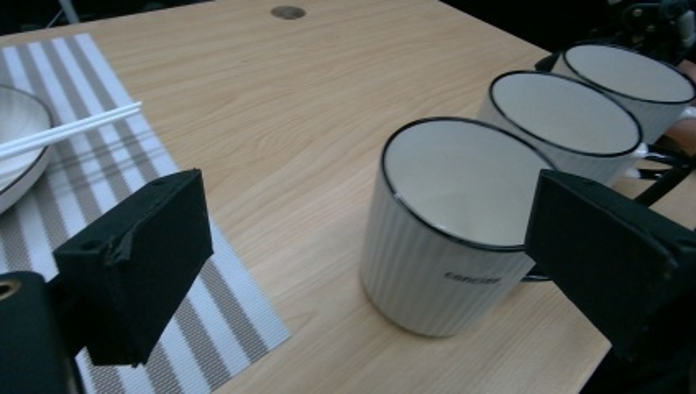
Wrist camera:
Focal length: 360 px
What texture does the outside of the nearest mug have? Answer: Vertical ridges
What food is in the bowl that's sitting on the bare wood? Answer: The bowl is on a placemat, not bare wood.
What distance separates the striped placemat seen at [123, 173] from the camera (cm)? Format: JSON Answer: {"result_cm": 27.6}
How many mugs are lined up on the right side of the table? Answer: There are three mugs.
